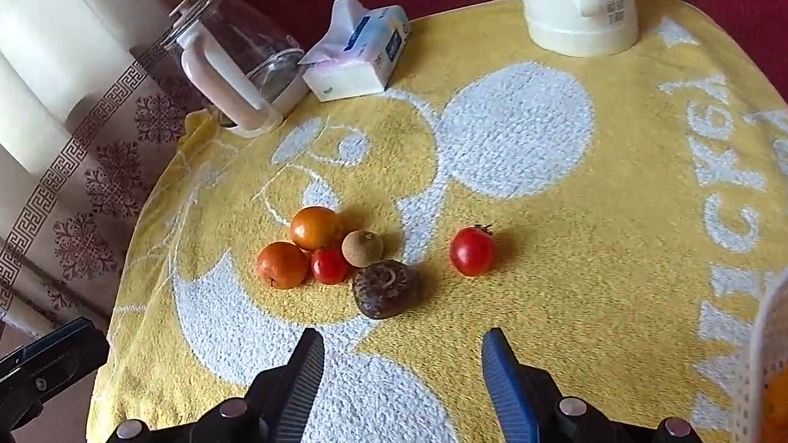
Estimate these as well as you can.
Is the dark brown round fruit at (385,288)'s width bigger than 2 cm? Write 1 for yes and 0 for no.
1
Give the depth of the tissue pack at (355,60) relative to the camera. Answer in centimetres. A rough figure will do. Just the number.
35
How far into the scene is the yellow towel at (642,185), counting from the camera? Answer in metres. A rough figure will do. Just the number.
0.21
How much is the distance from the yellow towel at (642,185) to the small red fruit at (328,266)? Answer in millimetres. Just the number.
230
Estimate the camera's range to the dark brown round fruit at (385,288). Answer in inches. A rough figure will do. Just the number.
9
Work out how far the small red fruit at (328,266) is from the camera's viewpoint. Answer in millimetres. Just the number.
263
